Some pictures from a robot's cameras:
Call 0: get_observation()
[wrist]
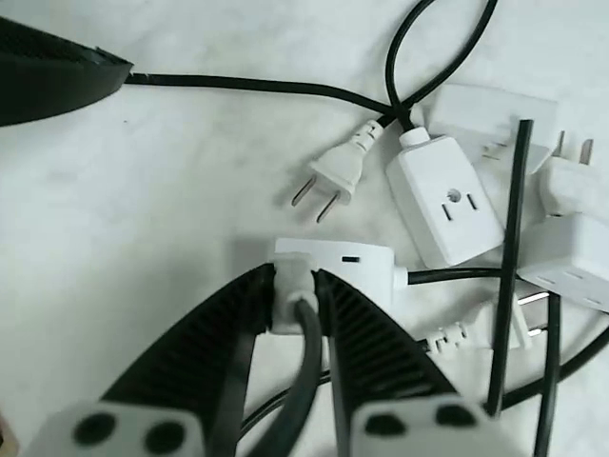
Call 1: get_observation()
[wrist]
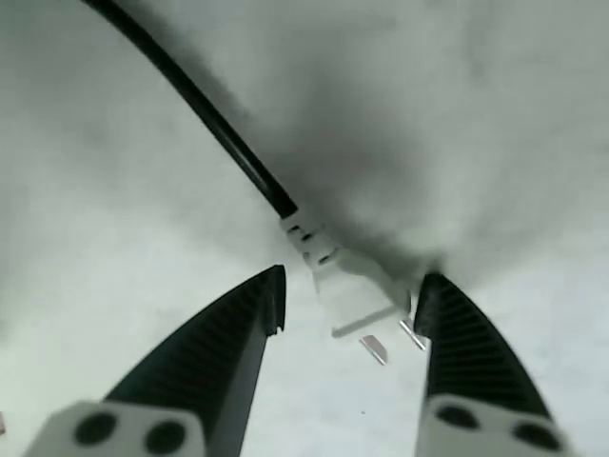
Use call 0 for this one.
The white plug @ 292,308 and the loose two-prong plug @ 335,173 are 3.2 in apart.
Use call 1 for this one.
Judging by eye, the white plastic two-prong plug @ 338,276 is 4.8 in from the camera.
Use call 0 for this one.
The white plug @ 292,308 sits 4.8 in from the camera.
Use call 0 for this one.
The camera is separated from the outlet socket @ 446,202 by 6.6 in.
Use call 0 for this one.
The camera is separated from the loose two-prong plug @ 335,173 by 7.3 in.
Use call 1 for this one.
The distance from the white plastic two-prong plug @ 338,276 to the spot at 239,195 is 1.4 in.
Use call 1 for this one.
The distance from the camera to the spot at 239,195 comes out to 4.9 in.
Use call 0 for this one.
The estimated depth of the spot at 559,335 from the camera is 6.6 in.
